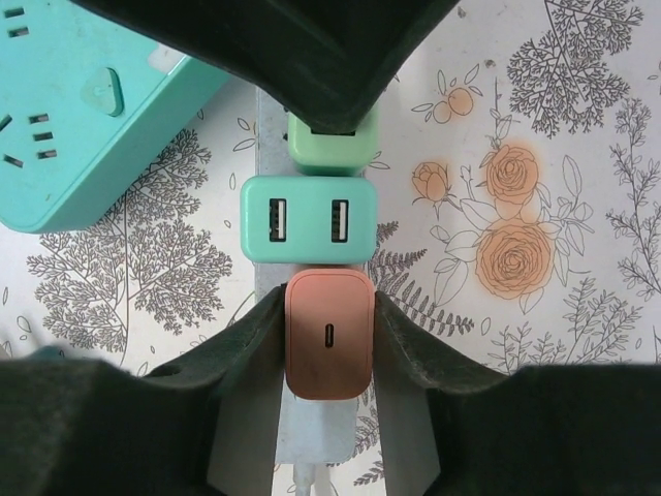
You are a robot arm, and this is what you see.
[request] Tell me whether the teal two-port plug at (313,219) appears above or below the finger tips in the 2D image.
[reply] Above.
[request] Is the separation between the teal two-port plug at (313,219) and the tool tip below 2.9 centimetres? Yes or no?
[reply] No.
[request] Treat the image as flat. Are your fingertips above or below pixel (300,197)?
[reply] Below.
